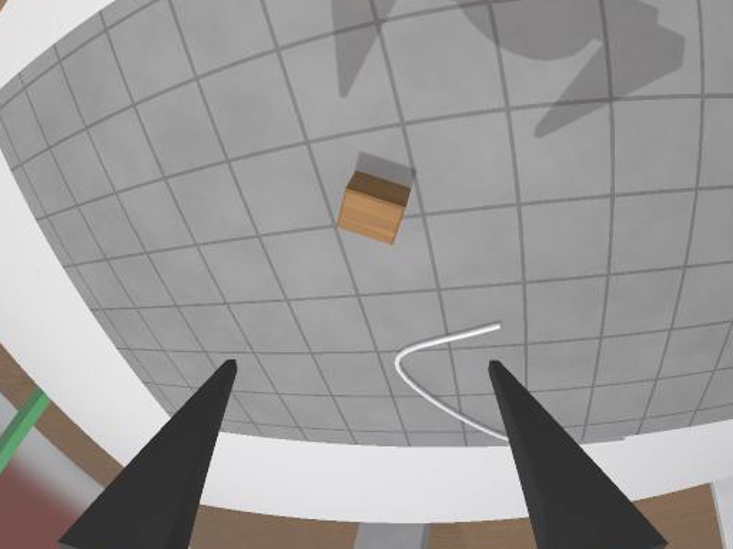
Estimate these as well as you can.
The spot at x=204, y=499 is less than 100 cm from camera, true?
Yes

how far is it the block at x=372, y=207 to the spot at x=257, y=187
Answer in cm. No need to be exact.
8 cm

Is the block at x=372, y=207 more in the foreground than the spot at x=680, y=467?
Yes

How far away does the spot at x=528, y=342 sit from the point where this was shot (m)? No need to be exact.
0.29 m

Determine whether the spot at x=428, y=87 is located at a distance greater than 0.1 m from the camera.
Yes

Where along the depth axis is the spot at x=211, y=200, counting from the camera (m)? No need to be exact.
0.28 m

